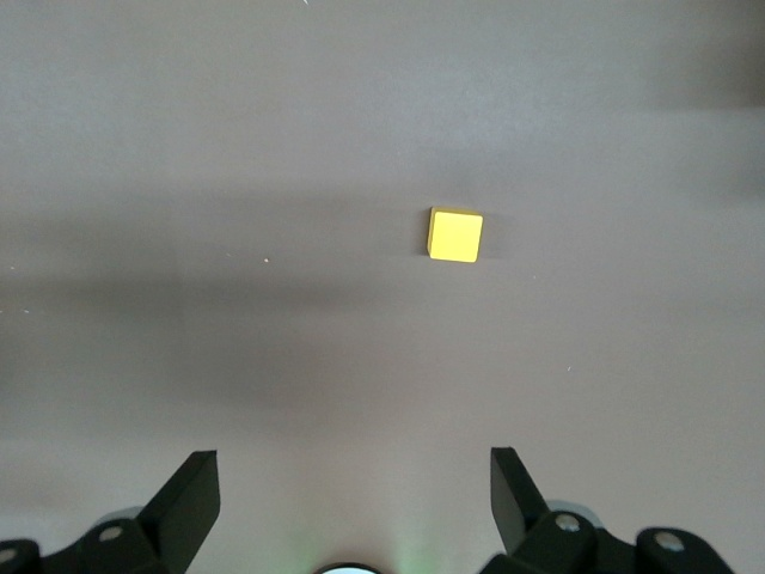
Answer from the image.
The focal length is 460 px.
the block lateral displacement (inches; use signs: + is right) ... 3.4
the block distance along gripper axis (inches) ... 13.1
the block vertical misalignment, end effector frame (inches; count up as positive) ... 3.1
